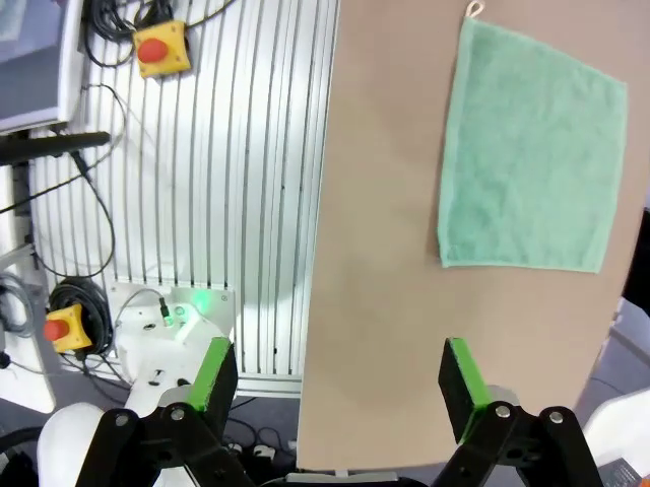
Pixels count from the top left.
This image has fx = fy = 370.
Need to know if the point at (603, 406) is further from the camera than the red button at pixel (160, 51).
A) No B) Yes
B
Pick the nearer of the point at (610, 387) and the point at (599, 327).
A) the point at (599, 327) B) the point at (610, 387)
A
Would the point at (125, 295) be more than 90 centimeters from the camera in this shot?
A) Yes B) No
B
Need depth of the point at (329, 247) from the camera.
A) 25.2 centimeters B) 88.6 centimeters C) 47.2 centimeters D) 166.1 centimeters
C
